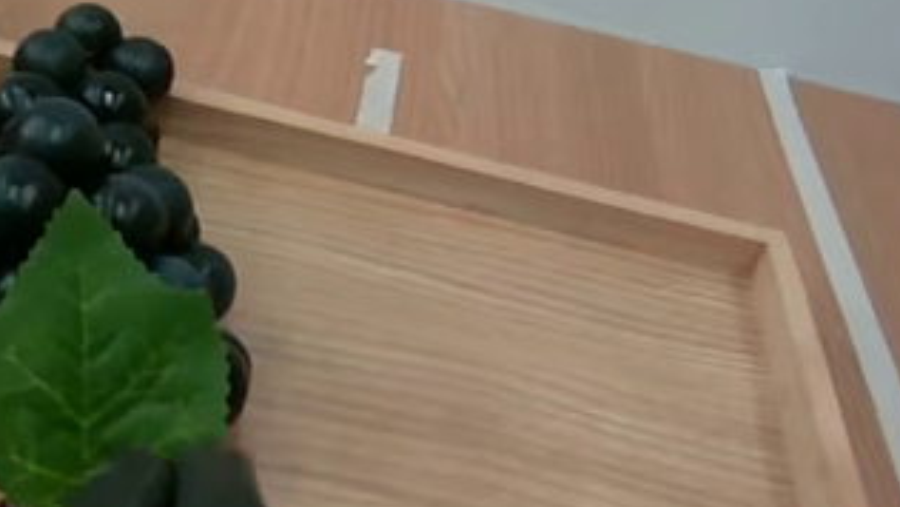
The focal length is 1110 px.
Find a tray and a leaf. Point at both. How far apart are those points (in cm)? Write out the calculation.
Tray: at (539, 434), depth ≈ 27.8 cm
Leaf: at (95, 363), depth ≈ 21.6 cm
Gap in the image plane ≈ 10.4 cm
Depth gap = 27.8 − 21.6 = 6.2 cm
Total distance = √(gap in the image plane² + depth gap²) = √(10.4² + 6.2²) = 12.1 cm
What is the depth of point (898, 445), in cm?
31.0
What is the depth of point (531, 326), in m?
0.309
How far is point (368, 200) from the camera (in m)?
0.339
